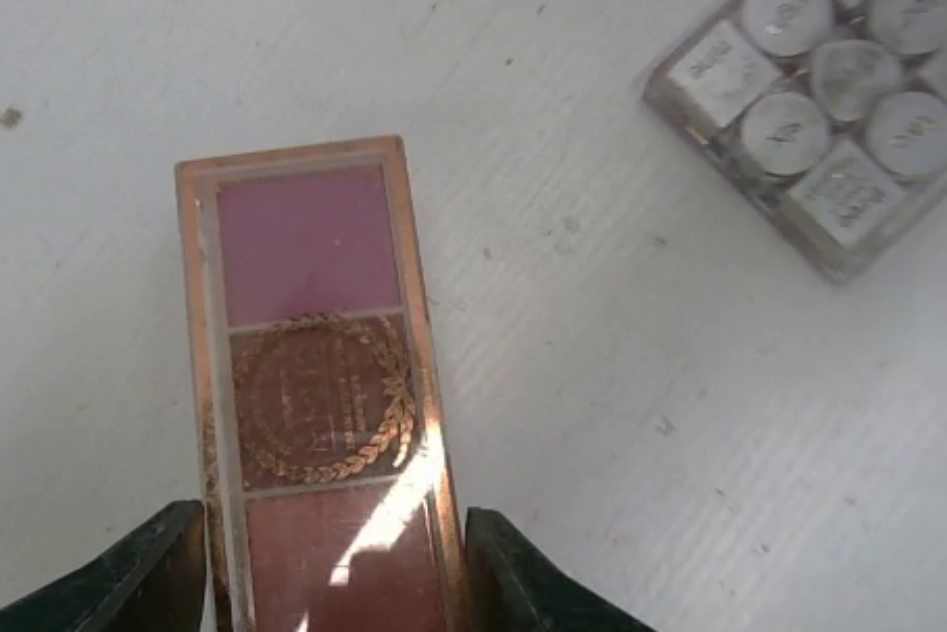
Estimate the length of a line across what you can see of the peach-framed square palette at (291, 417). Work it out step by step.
Physical size ≈ 4.4 cm
Edges: (199, 428), (439, 402)
Apparent size = √((439 − 199)² + (428 − 402)²) = 241 px
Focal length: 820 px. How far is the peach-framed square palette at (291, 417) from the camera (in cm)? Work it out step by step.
Depth = focal length × physical size ÷ apparent size = 820 × 4.4 ÷ 241 = 15.0 cm
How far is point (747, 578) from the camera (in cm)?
20.4
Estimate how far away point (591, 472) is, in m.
0.21
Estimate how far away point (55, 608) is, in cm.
9.6
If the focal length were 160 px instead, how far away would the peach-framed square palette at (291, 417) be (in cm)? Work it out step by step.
Depth = focal length × physical size ÷ apparent size = 160 × 4.4 ÷ 241 = 2.9 cm
